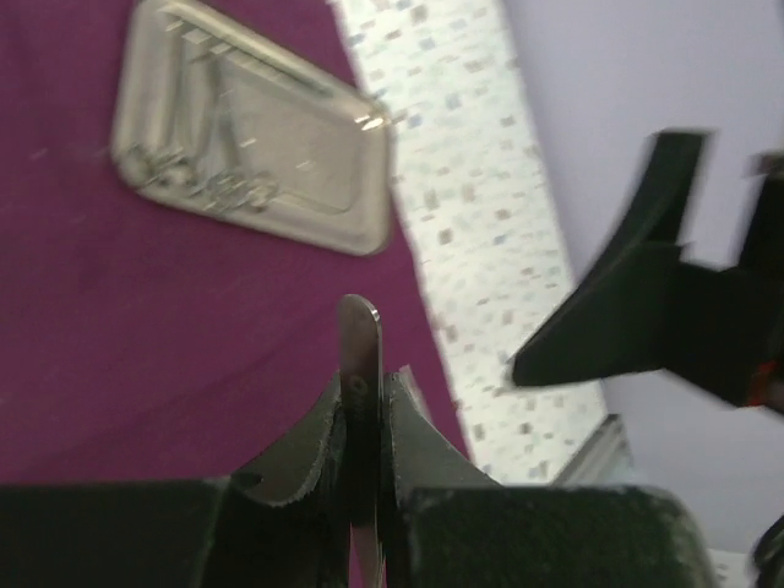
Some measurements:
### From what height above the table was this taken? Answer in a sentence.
The camera is at 34.7 centimeters.

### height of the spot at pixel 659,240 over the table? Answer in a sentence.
It's 29.0 centimeters up.

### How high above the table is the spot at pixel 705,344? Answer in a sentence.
It's 29.6 centimeters up.

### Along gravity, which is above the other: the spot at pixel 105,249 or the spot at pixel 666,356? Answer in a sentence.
It's the spot at pixel 666,356.

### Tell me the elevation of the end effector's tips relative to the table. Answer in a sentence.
The drop is 23.3 centimeters.

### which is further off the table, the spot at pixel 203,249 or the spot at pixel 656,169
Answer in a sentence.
It's the spot at pixel 656,169.

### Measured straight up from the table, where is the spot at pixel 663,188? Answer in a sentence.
It's 29.4 centimeters up.

